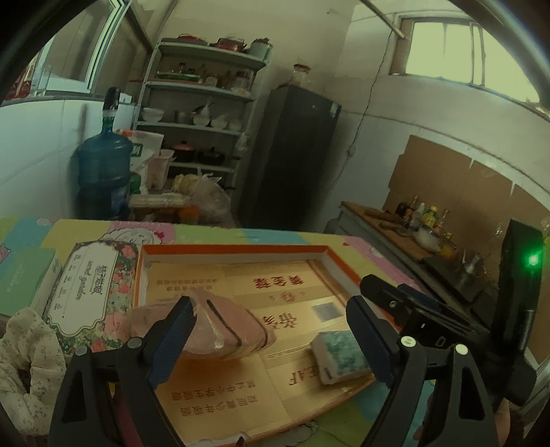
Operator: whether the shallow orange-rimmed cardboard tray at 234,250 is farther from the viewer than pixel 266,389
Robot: Yes.
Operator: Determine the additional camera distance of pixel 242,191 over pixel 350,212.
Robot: Approx. 106.2 cm.
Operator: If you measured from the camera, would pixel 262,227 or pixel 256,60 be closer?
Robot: Pixel 256,60.
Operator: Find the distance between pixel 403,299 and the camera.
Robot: Approx. 12.0 cm.
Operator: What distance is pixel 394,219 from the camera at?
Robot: Approx. 115.7 cm.
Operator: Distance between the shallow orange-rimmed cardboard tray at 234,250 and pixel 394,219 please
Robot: Approx. 119.7 cm.
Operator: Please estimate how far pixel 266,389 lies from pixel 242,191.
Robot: Approx. 213.2 cm.
